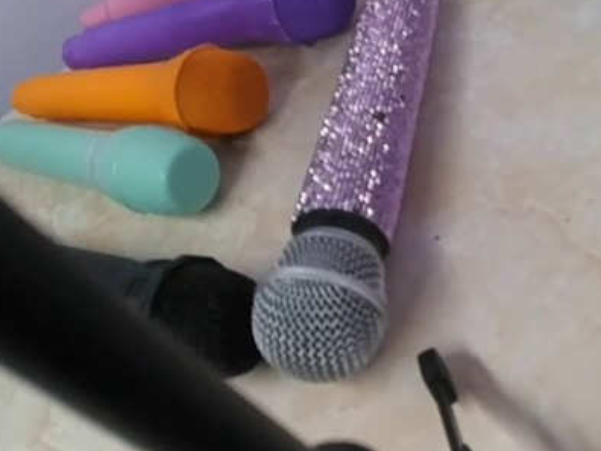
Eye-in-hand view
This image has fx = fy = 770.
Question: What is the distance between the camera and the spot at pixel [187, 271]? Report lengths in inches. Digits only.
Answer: 12.0

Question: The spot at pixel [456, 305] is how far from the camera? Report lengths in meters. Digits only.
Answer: 0.289

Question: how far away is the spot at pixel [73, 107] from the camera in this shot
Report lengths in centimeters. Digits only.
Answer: 47.0

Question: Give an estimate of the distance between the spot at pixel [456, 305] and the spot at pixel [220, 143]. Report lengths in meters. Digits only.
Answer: 0.183

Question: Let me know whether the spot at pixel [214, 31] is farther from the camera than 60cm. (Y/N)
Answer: N

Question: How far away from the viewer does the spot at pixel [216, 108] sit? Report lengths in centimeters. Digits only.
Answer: 39.4

